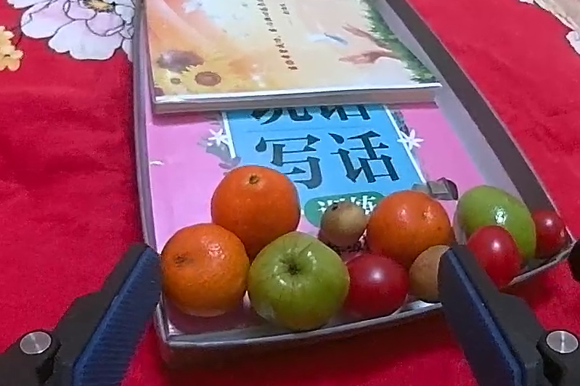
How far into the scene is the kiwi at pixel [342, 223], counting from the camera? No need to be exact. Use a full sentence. From the viewpoint of this photo, the kiwi at pixel [342, 223] is 209 mm away.
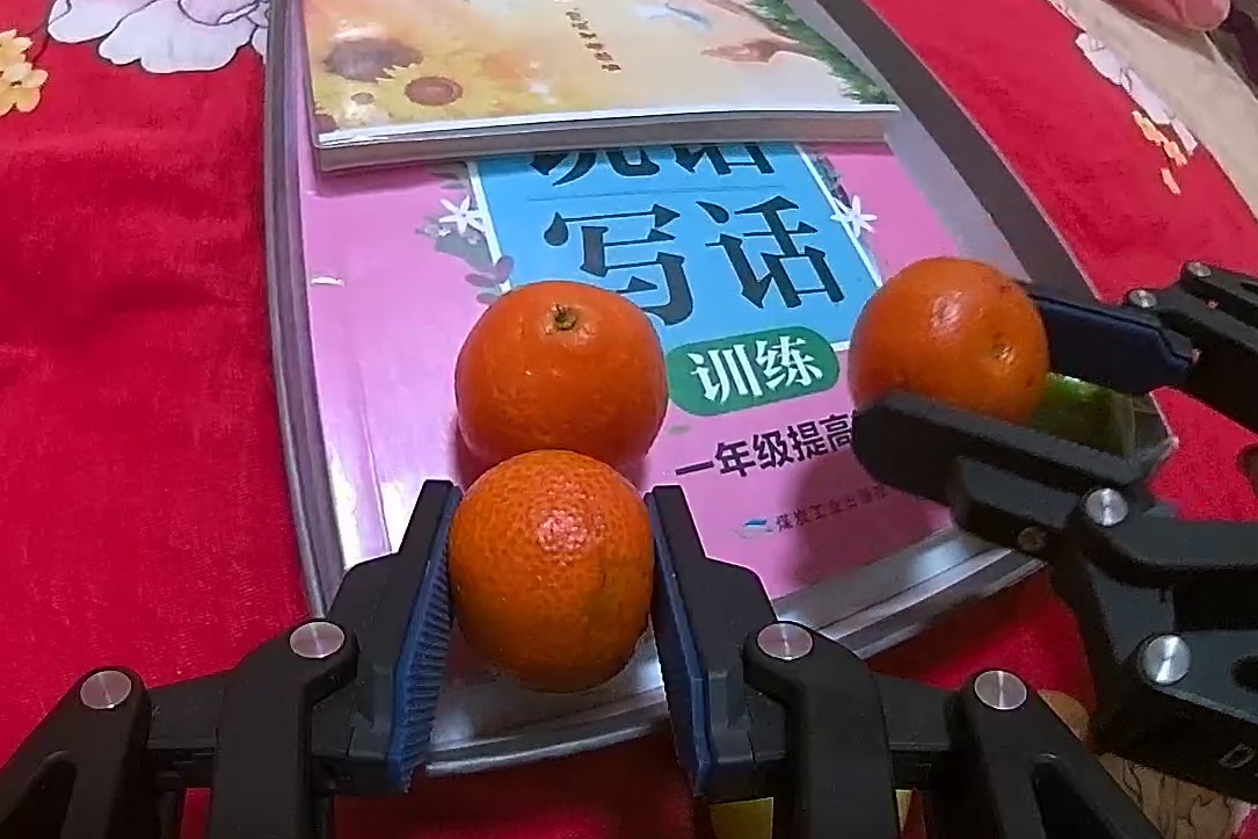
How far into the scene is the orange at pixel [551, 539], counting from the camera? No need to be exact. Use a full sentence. From the viewpoint of this photo, the orange at pixel [551, 539] is 94 mm away.
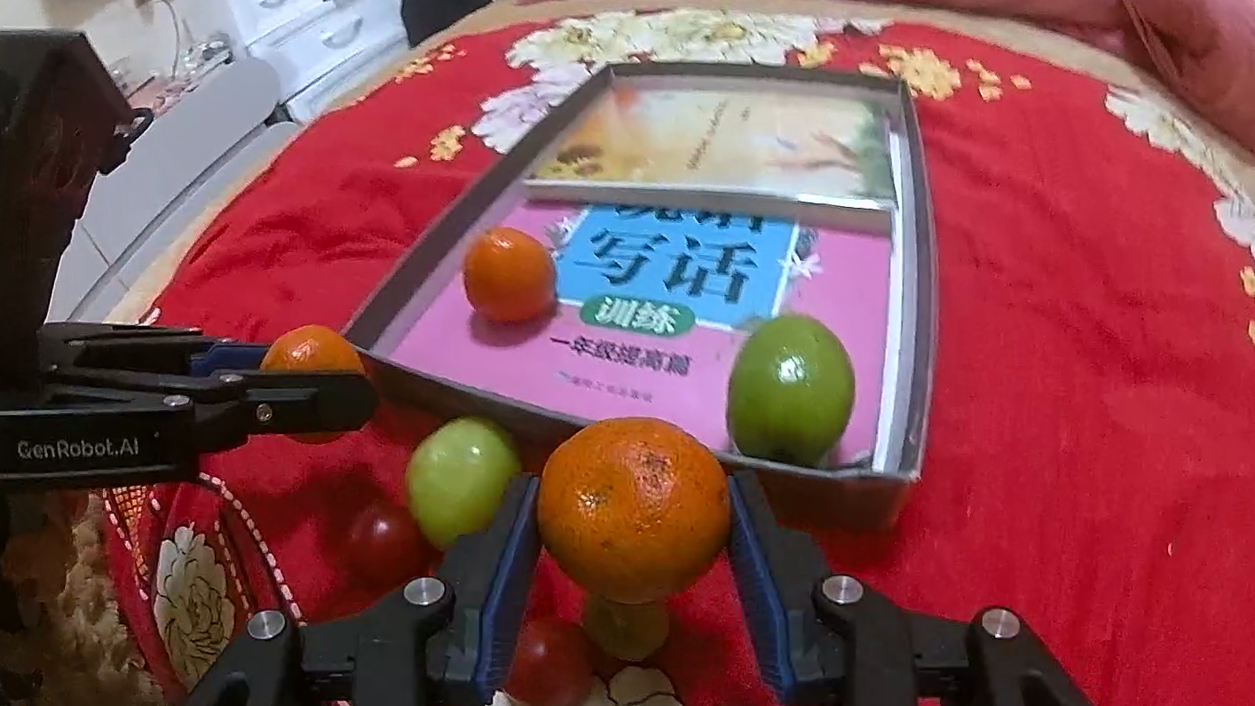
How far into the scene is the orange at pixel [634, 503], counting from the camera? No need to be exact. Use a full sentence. From the viewpoint of this photo, the orange at pixel [634, 503] is 96 mm away.
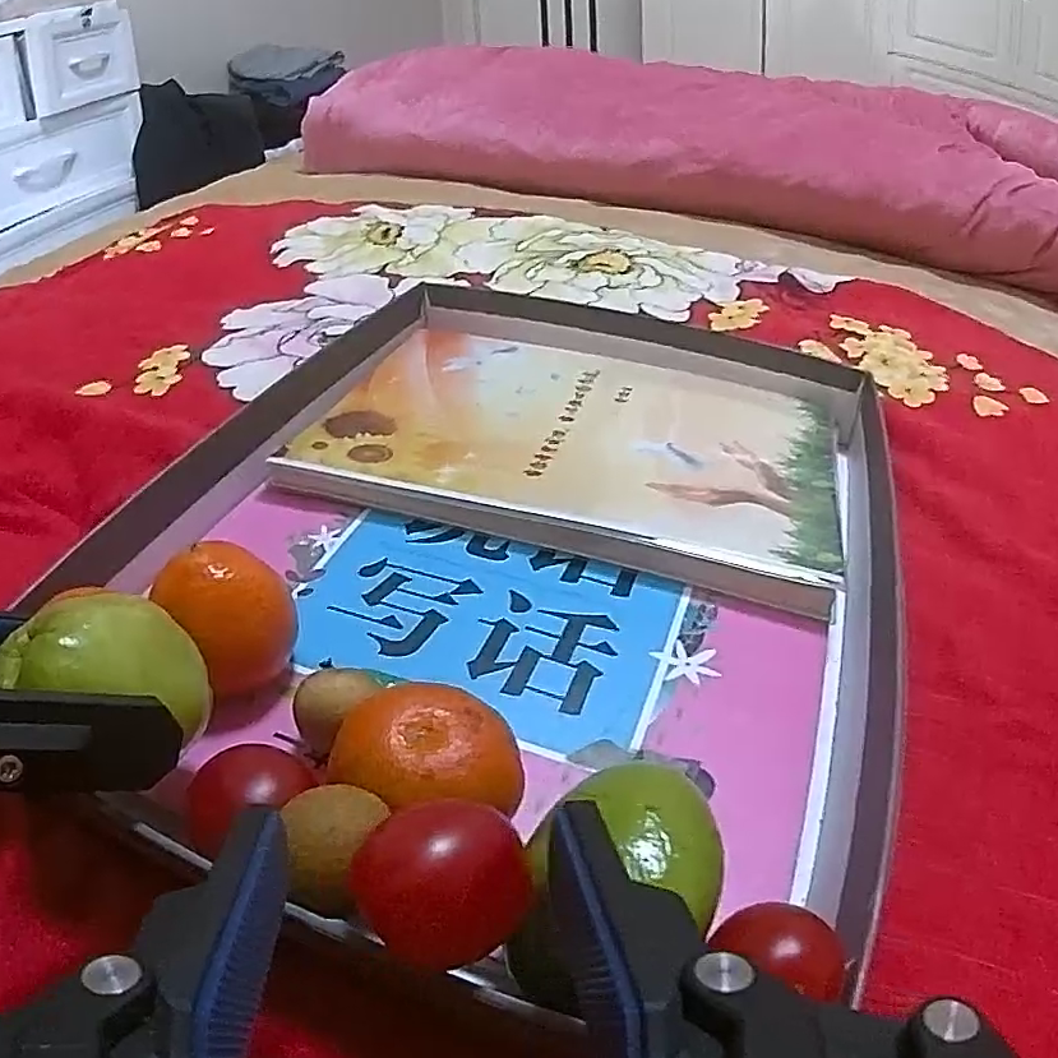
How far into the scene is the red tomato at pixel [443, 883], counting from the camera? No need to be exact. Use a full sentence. From the viewpoint of this photo, the red tomato at pixel [443, 883] is 117 mm away.
